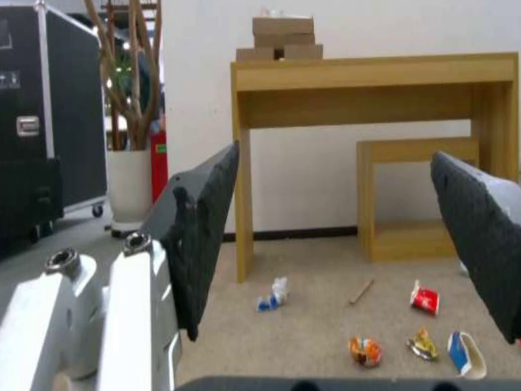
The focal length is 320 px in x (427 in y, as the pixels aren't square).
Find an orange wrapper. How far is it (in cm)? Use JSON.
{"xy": [365, 351], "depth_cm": 89.7}
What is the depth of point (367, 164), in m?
1.670
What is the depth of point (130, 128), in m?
2.217
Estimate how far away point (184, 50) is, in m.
2.011
